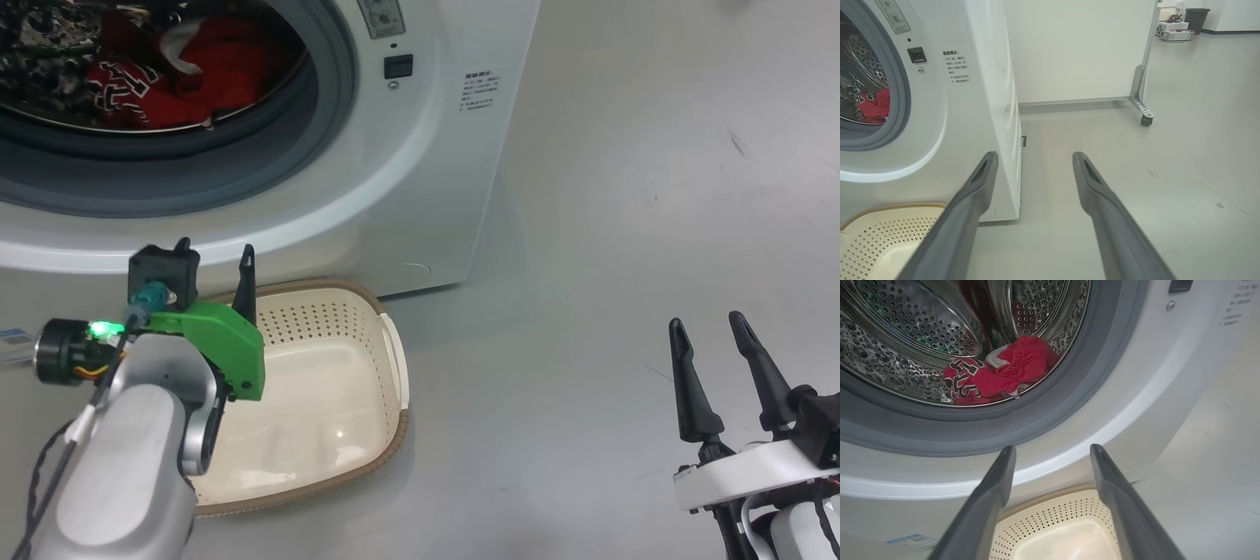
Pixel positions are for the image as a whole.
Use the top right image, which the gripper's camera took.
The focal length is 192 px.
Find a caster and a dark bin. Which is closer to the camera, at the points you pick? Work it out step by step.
Caster: pixel (1144, 118), depth ≈ 84.0 cm
Dark bin: pixel (1196, 19), depth ≈ 204.4 cm
Comparison: 84.0 < 204.4
Answer: caster
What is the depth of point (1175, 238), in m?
0.466
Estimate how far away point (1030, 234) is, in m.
0.505
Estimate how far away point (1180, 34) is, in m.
2.003
